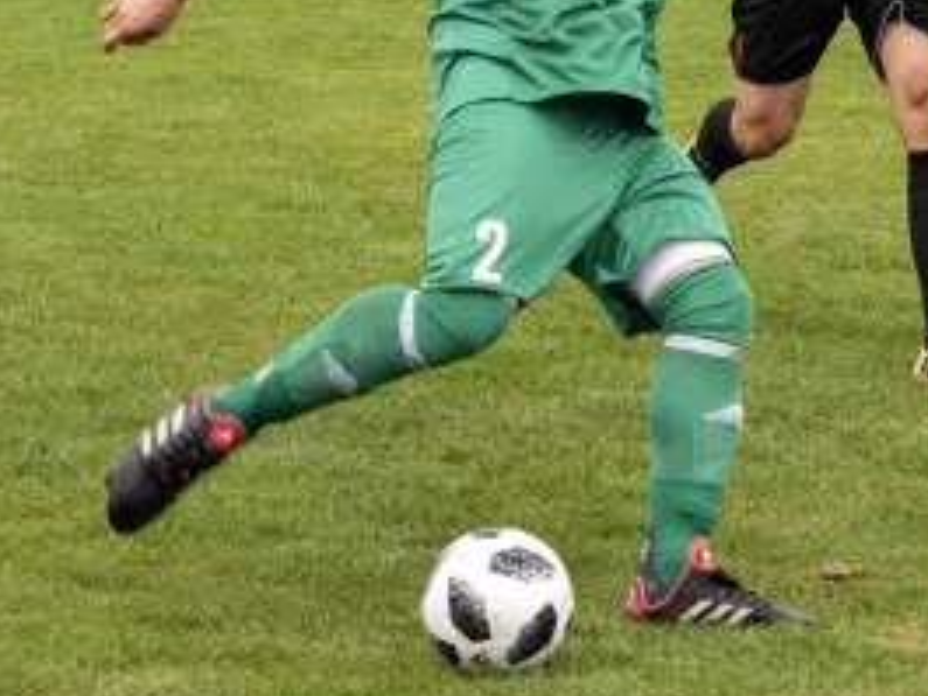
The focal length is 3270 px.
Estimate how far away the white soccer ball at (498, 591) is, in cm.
585.9
